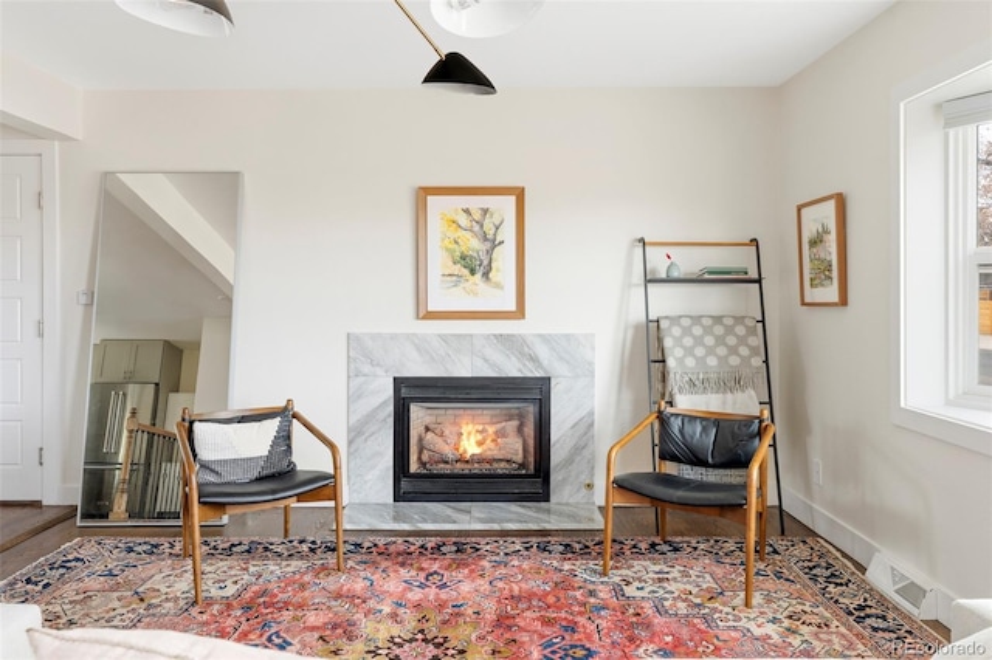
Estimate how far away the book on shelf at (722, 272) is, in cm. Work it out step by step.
Edges: (698, 271), (748, 271)
True size ≈ 30.6 cm
Size in pixels = 748 − 698 = 50 px
Focal length ≈ 650 px
Depth = focal length × true size ÷ size in pixels = 650 × 30.6 ÷ 50 = 397.8 cm
